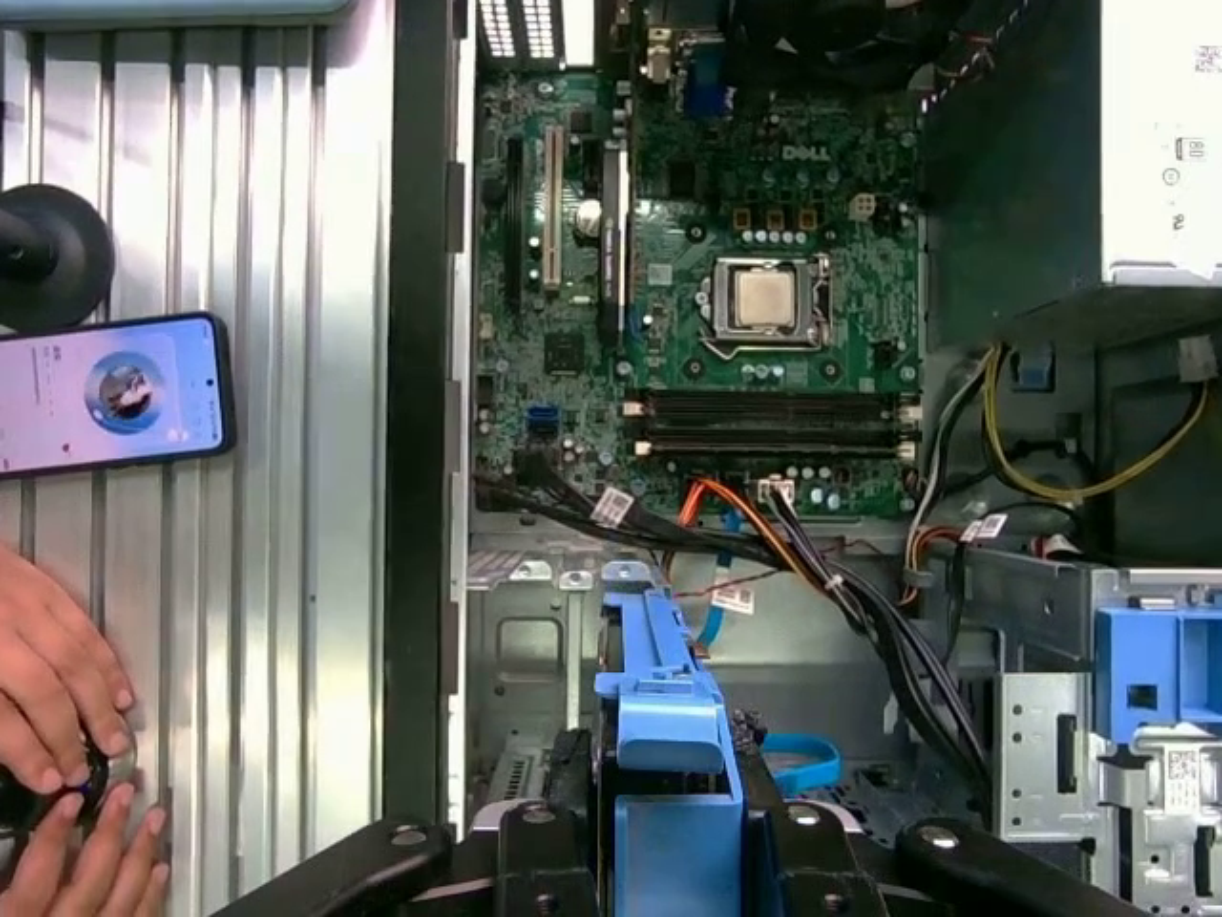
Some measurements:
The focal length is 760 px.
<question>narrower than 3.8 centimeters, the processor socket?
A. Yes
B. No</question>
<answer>B.</answer>
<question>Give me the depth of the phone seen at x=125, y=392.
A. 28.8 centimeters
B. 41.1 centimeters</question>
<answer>B.</answer>
